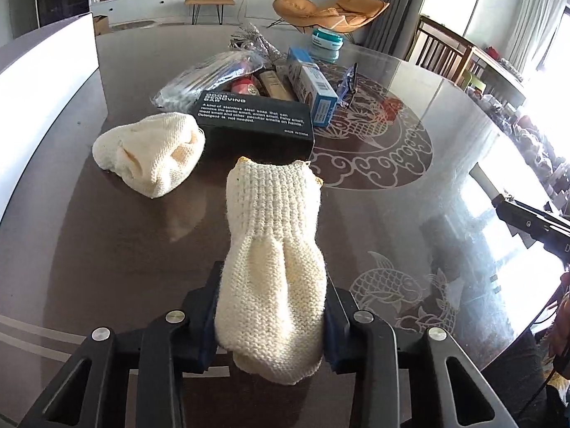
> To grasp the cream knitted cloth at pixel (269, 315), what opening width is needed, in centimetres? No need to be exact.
Looks like 4 centimetres.
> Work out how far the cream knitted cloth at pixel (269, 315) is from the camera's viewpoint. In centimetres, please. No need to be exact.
The cream knitted cloth at pixel (269, 315) sits about 8 centimetres away.
